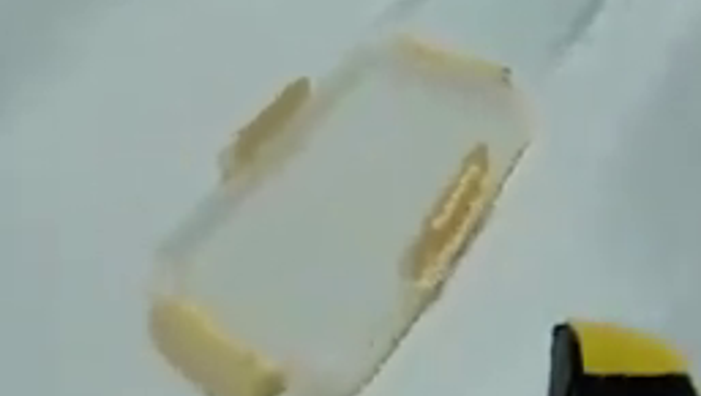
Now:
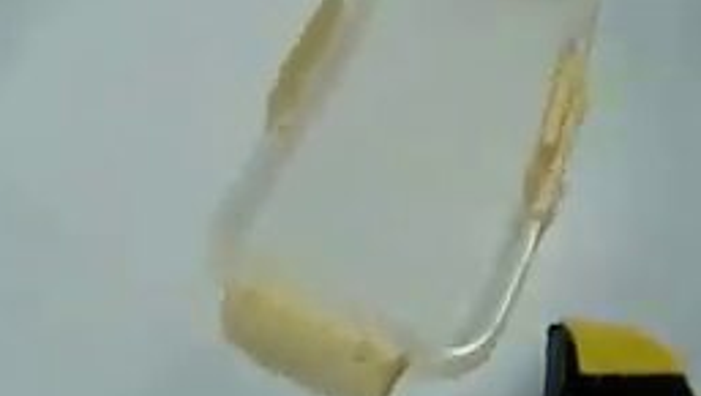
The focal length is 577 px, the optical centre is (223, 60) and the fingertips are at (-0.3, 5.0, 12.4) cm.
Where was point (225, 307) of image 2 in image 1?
[152, 315]
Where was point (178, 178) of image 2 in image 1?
[144, 209]
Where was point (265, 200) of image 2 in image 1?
[208, 237]
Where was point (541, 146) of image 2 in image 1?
[428, 231]
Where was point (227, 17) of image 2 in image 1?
[220, 86]
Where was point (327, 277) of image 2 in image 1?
[239, 306]
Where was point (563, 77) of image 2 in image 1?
[466, 178]
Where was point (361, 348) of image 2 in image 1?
[246, 362]
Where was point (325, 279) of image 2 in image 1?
[238, 308]
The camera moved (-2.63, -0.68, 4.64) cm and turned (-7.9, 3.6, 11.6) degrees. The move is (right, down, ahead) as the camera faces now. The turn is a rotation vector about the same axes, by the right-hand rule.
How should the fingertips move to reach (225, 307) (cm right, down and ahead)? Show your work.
Same point in image 1: (152, 315)
Lens distortion: too large to triangulate
Depth: about 18.3 cm
Right of the camera: about 0.0 cm
Down from the camera: about 8.4 cm
Offset = (right, down, depth) - fingertips = (0.0, 8.4, 18.3) - (-0.3, 5.0, 12.4) = (0.3, 3.4, 5.9) cm
Between the fingers? no
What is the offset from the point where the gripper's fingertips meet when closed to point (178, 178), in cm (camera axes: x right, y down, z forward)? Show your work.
Same point in image 1: (144, 209)
Lens distortion: small
Without the rotation = (144, 209) rotated by (7.9, -3.6, -11.6) degrees = (133, 144)
Parallax in x = 133 - 178 = -45 px
Pixels from centre = 133 - 223 = -90 px
Depth = (focal length * move right - pixels from centre * move ahead) / parallax = (577 * (-2.63) - (-90) * 4.64) / (-45) = (-1517.51 - (-417.6)) / (-45) = -1099.91 / (-45) = 24.4 cm
Right of the camera = (x - centre x) * depth / focal length = (178 - 223) * 24.4 / 577 = -1.9 cm
Down from the camera = (y - centre y) * depth / focal length = (178 - 60) * 24.4 / 577 = 5.0 cm
Offset = (right, down, depth) - fingertips = (-1.9, 5.0, 24.4) - (-0.3, 5.0, 12.4) = (-1.6, 0.0, 12.0) cm
Between the fingers? no
